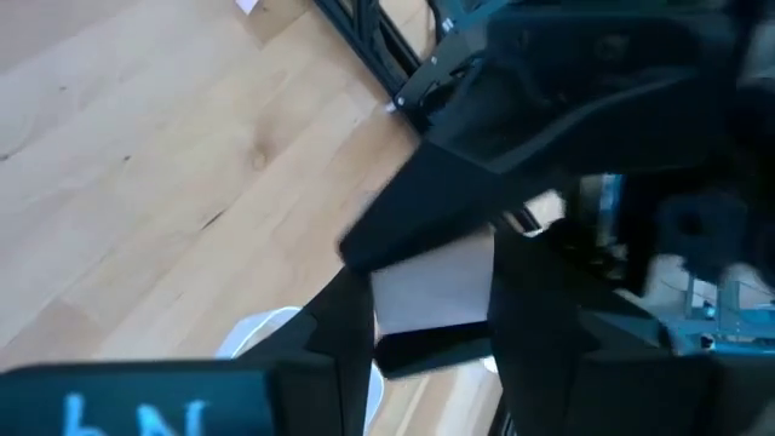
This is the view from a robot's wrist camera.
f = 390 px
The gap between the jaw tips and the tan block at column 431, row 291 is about 0.013 meters.
